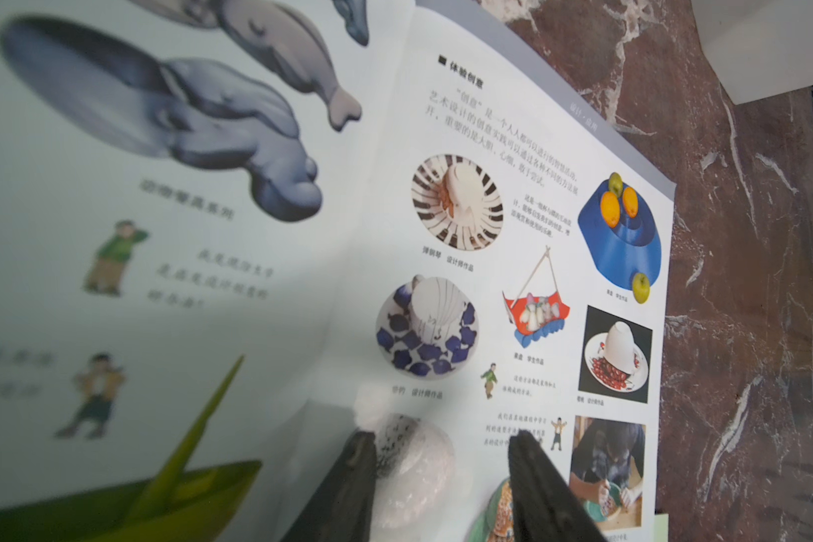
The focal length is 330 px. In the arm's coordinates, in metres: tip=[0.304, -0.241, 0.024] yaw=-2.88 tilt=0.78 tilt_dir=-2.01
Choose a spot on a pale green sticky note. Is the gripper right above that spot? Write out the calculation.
Pale green sticky note: at (662, 516)
Going straight down, the gripper lands at: (417, 427)
Error right in the image ≈ 0.148 m
Error up in the image ≈ -0.072 m
Image right, in the arm's axes = (cos(yaw), sin(yaw)) = (cos(-2.88), sin(-2.88)) = (-0.966, -0.259)
Image up, in the arm's axes = (-sin(yaw), cos(yaw)) = (0.259, -0.966)
Move = error right × image right + error up × image up = 0.148 × (-0.966, -0.259) + (-0.072) × (0.259, -0.966) = (-0.162, 0.031) m
Goal = tip + move = (0.304, -0.241) + (-0.162, 0.031) = (0.142, -0.210) m
Length of the move = √((-0.162)² + 0.031²) = 0.165 m
Lined up (within 0.02 m)? 0.165 ≥ 0.02, so no
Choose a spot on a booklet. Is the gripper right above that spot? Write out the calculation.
Booklet: at (317, 222)
Going straight down, the gripper lands at: (417, 427)
Error right in the image ≈ -0.033 m
Error up in the image ≈ 0.059 m
Image right, in the arm's axes = (cos(yaw), sin(yaw)) = (cos(-2.88), sin(-2.88)) = (-0.966, -0.259)
Image up, in the arm's axes = (-sin(yaw), cos(yaw)) = (0.259, -0.966)
Move = error right × image right + error up × image up = -0.033 × (-0.966, -0.259) + 0.059 × (0.259, -0.966) = (0.047, -0.048) m
Goal = tip + move = (0.304, -0.241) + (0.047, -0.048) = (0.351, -0.289) m
Length of the move = √(0.047² + (-0.048)²) = 0.067 m
Lined up (within 0.02 m)? 0.067 ≥ 0.02, so no
